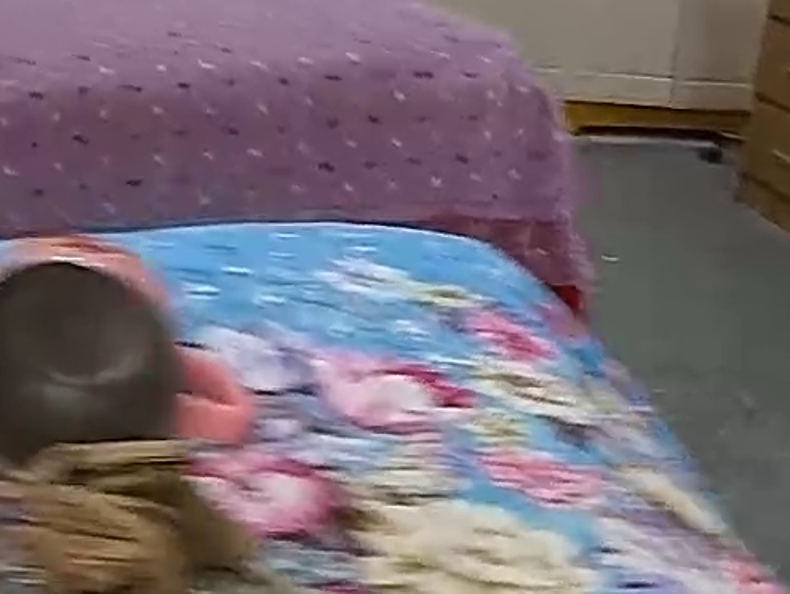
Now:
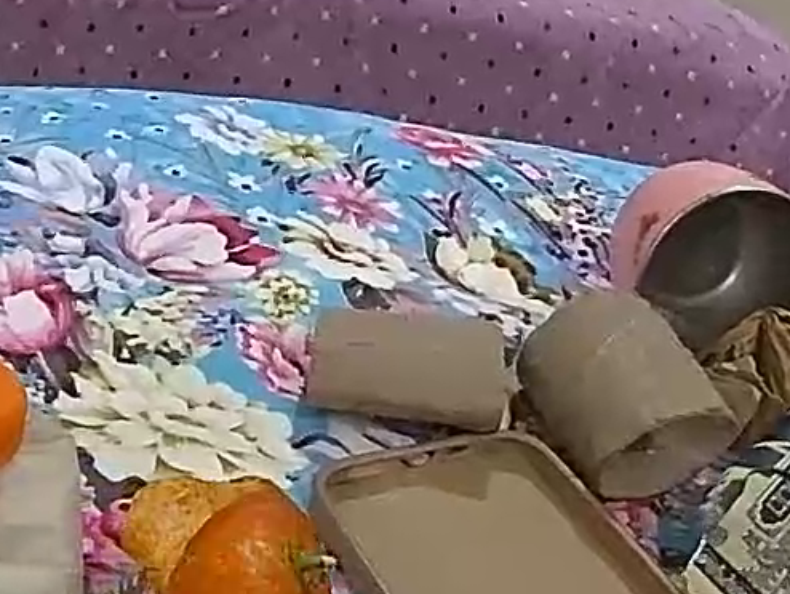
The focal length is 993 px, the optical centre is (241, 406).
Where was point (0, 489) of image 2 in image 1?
out of view
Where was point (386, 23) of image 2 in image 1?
[67, 117]
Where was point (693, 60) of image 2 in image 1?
[399, 80]
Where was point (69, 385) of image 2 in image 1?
out of view
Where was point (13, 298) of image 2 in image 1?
out of view
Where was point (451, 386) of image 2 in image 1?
out of view
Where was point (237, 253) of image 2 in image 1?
out of view
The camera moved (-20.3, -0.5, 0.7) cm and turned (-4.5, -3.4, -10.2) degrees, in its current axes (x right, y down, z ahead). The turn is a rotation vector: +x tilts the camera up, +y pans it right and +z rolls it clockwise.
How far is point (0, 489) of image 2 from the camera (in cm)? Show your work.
Same point in image 1: out of view, so can't triangulate
Estimated depth ≈ 21.2 cm
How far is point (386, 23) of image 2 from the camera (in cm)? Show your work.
Same point in image 1: (67, 117)
Lens distortion: too large to triangulate
Estimated depth ≈ 92.4 cm
